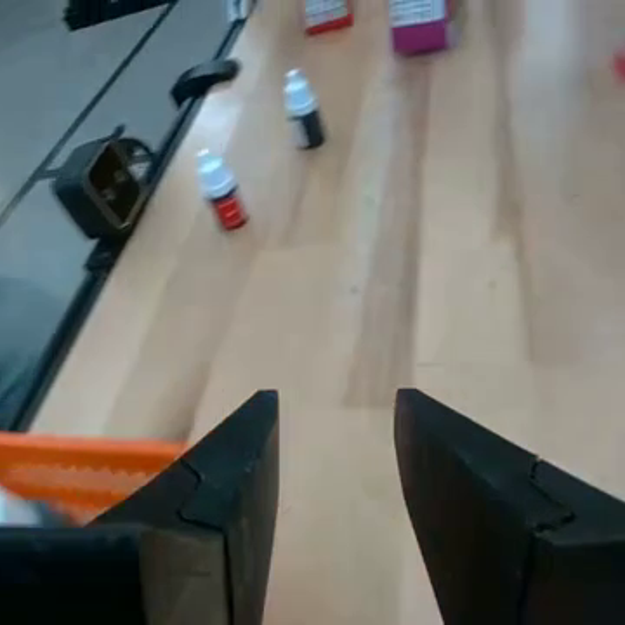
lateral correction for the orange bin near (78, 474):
7.8cm left
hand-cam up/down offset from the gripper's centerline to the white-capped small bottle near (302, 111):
5.2cm up
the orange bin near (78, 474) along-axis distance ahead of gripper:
6.2cm
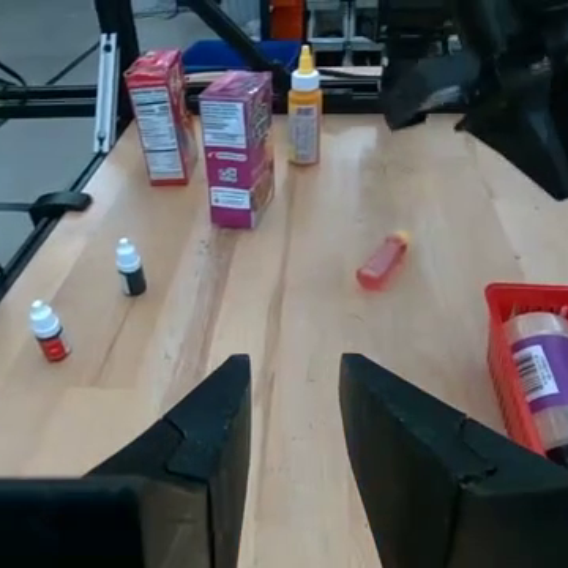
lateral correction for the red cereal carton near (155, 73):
9.3cm left
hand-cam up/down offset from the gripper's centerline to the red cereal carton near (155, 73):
7.6cm up
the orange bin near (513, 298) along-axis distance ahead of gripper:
19.1cm
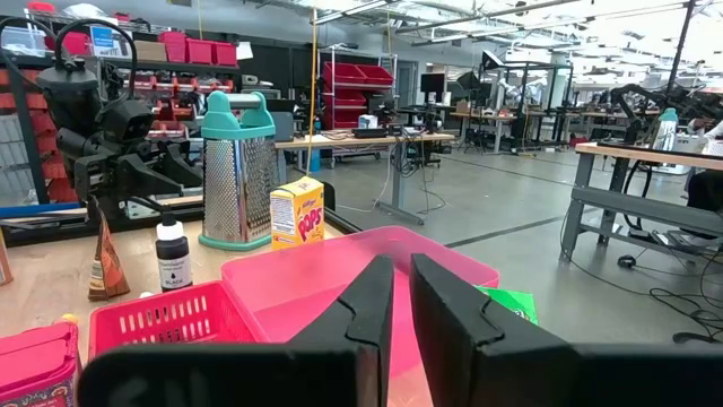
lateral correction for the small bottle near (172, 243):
22.9cm left
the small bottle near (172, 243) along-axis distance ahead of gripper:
27.8cm
